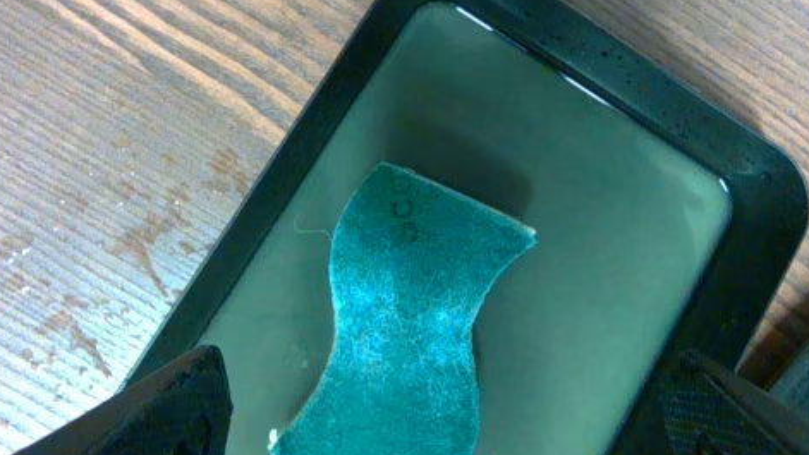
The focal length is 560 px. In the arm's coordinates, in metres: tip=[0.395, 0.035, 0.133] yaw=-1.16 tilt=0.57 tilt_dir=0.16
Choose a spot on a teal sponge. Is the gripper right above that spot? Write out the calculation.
Teal sponge: pixel (411, 335)
Spot straight below the gripper: (398, 301)
Offset right in the image: about 0.005 m
Offset up in the image: about -0.012 m
Image right, in the arm's axes = (cos(yaw), sin(yaw)) = (cos(-1.16), sin(-1.16)) = (0.399, -0.917)
Image up, in the arm's axes = (-sin(yaw), cos(yaw)) = (0.917, 0.399)
Move = offset right * image right + offset up * image up = 0.005 * (0.399, -0.917) + (-0.012) * (0.917, 0.399) = (-0.009, -0.009) m
Goal = tip + move = (0.395, 0.035) + (-0.009, -0.009) = (0.386, 0.026) m
Distance to move = sqrt((-0.009)^2 + (-0.009)^2) = 0.013 m
Lined up (within 0.02 m)? 0.013 < 0.02, so yes
